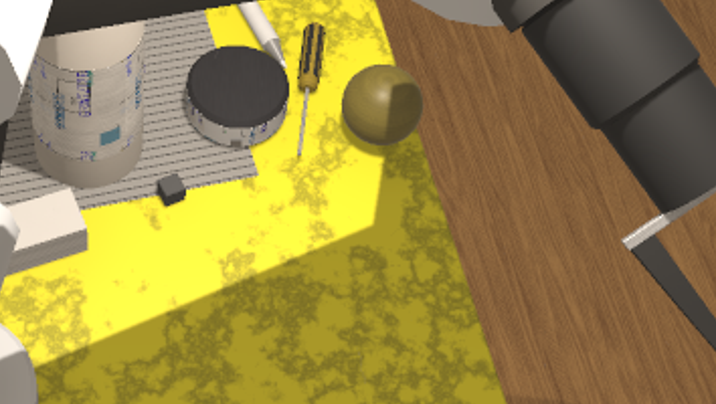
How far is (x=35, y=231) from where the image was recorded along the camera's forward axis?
106.2 centimetres

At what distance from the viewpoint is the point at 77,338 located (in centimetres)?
105.8

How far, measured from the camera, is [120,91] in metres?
1.037

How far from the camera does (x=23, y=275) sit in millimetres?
1080

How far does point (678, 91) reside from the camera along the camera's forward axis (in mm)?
746

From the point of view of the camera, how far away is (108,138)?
42.40 inches

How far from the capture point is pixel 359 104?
3.750 ft
